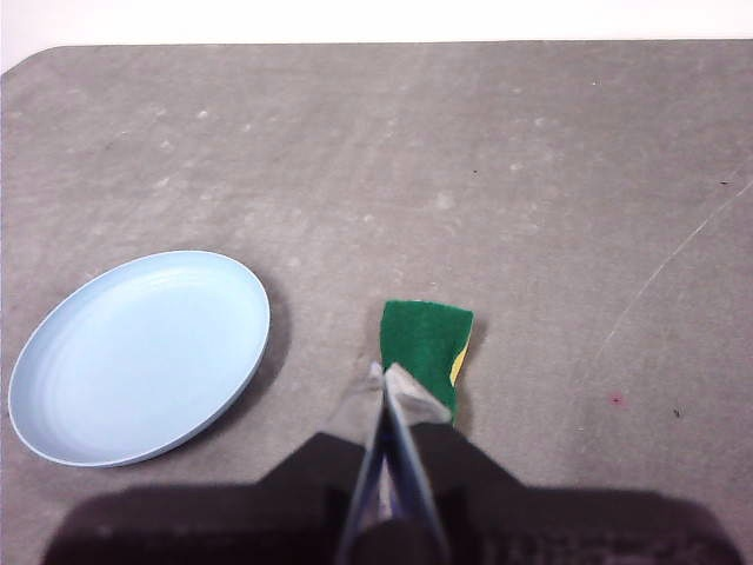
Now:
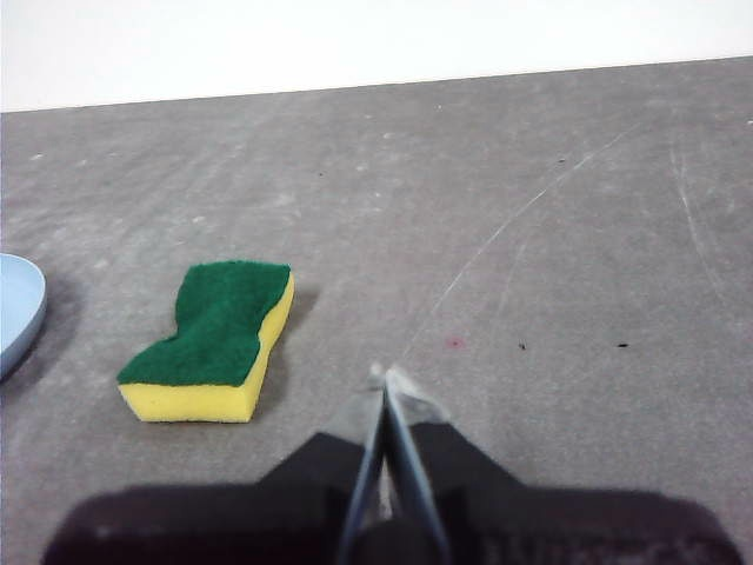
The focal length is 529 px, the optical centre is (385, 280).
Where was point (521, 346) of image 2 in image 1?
[676, 413]
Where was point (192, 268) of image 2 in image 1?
[388, 303]
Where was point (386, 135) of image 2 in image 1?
[538, 122]
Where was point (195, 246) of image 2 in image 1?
[372, 252]
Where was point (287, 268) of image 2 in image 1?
[470, 314]
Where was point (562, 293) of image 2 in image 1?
[717, 359]
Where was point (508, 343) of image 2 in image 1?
[665, 407]
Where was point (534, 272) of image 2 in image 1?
[691, 329]
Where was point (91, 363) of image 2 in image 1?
[310, 371]
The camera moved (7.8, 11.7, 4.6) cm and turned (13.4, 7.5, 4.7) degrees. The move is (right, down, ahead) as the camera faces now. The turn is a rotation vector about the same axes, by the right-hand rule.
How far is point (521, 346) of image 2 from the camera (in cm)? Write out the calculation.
Same point in image 1: (676, 413)
Lens distortion: small
Without the rotation = (676, 413) rotated by (-13.4, -7.5, -4.7) degrees = (626, 519)
Parallax in y = 519 − 346 = 173 px
Pixels from centre = 519 − 280 = 239 px
Depth = (focal length × move down − pixels from centre × move ahead) ÷ parallax = (529 × 11.7 − 239 × 4.6) ÷ 173 = (6189.3 − 1099.4) ÷ 173 = 5089.9 ÷ 173 = 29.4 cm
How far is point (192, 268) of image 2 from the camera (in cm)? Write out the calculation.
Same point in image 1: (388, 303)
Lens distortion: small
Without the rotation = (388, 303) rotated by (-13.4, -7.5, -4.7) degrees = (324, 434)
Parallax in y = 434 − 268 = 166 px
Pixels from centre = 434 − 280 = 154 px
Depth = (focal length × move down − pixels from centre × move ahead) ÷ parallax = (529 × 11.7 − 154 × 4.6) ÷ 166 = (6189.3 − 708.4) ÷ 166 = 5480.9 ÷ 166 = 33.0 cm
